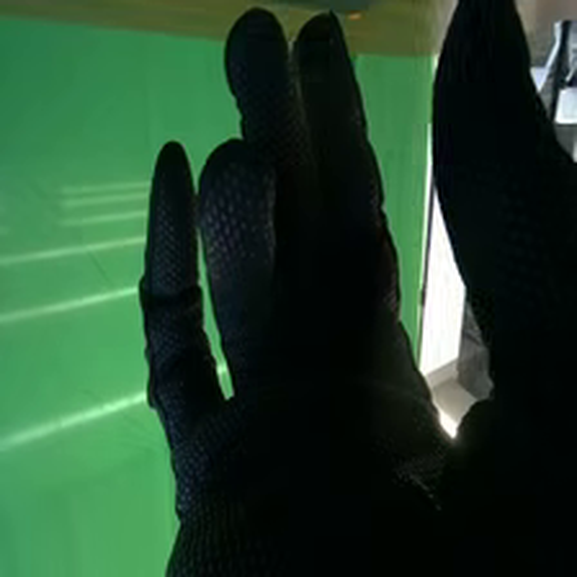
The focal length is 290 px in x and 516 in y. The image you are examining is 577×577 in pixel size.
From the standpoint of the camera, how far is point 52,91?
1.961ft

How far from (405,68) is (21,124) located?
3.379ft

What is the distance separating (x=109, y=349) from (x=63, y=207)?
208 mm

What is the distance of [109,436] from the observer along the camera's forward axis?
2.444 feet

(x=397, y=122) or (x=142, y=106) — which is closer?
(x=142, y=106)

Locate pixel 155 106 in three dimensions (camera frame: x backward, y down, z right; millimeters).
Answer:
(-685, -239, -321)

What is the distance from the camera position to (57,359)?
674 millimetres

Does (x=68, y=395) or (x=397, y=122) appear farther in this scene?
(x=397, y=122)

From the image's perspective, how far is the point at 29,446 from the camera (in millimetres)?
681

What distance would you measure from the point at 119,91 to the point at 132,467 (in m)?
0.541

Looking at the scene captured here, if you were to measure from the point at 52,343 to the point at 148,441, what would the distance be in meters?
0.260

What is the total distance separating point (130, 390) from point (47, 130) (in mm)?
377

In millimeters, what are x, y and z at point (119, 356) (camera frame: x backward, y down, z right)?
(-726, 100, -431)

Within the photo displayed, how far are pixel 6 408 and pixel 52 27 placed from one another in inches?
19.06

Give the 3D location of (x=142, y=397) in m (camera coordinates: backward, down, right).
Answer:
(-0.765, 0.166, -0.392)

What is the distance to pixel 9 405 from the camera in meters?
0.656

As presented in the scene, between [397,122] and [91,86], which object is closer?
[91,86]

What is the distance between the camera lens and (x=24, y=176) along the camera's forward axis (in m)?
0.600

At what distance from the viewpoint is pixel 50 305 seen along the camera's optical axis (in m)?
0.652

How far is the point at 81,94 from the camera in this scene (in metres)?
0.617

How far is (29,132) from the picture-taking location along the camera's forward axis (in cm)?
59.2
